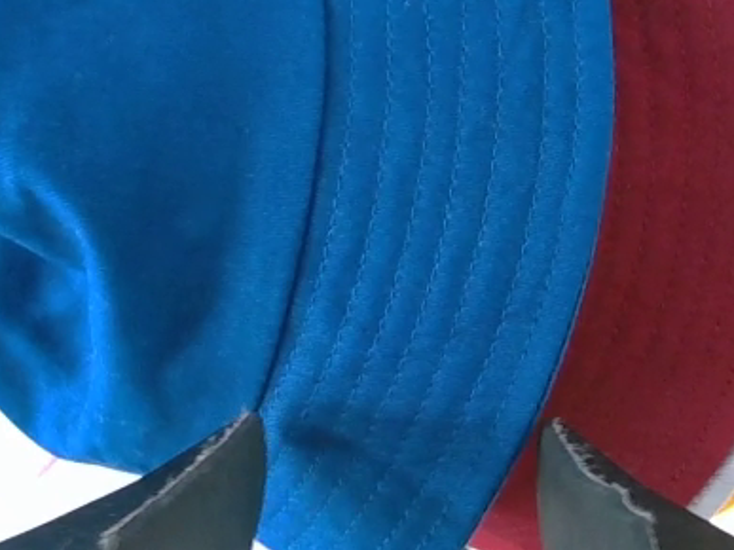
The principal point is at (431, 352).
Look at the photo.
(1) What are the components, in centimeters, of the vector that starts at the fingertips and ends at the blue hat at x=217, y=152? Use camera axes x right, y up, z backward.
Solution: (-3.2, 5.2, 1.8)
